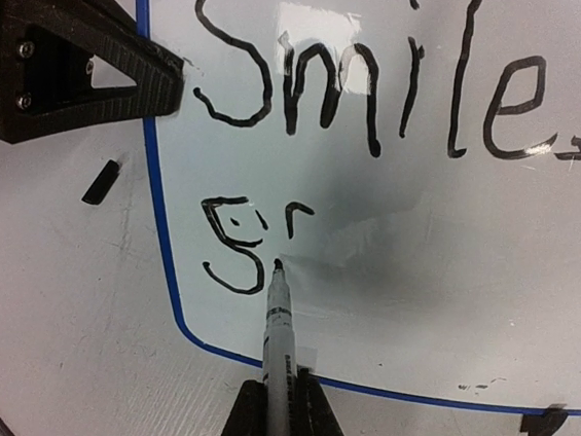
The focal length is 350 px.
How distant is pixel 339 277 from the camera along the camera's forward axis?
0.458 feet

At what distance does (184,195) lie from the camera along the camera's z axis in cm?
13.9

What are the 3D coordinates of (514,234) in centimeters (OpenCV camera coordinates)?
(8.1, 0.6, 11.0)

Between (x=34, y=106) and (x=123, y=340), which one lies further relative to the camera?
(x=123, y=340)

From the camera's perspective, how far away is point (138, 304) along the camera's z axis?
0.226m

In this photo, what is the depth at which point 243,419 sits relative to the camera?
0.071 m

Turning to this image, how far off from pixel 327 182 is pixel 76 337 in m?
0.219

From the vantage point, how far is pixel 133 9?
40.3 cm

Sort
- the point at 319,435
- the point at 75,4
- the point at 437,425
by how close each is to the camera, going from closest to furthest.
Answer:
1. the point at 319,435
2. the point at 75,4
3. the point at 437,425

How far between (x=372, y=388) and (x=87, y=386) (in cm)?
19.0

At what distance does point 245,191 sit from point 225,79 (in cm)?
4.2

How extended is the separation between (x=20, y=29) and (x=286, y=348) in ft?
0.466

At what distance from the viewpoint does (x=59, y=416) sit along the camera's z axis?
0.627 feet

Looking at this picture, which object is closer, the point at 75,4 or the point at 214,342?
the point at 75,4

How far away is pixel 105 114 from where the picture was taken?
11.5 cm

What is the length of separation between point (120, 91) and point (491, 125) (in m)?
0.129

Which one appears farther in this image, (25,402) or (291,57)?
(25,402)

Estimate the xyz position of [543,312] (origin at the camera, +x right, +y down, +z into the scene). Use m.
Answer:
(0.109, 0.040, 0.122)

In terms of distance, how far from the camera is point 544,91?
0.277 ft

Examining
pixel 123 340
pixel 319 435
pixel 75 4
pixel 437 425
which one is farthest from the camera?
pixel 123 340

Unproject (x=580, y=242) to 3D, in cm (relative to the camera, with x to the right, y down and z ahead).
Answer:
(11.0, 0.9, 10.3)

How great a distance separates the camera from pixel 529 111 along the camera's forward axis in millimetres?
89
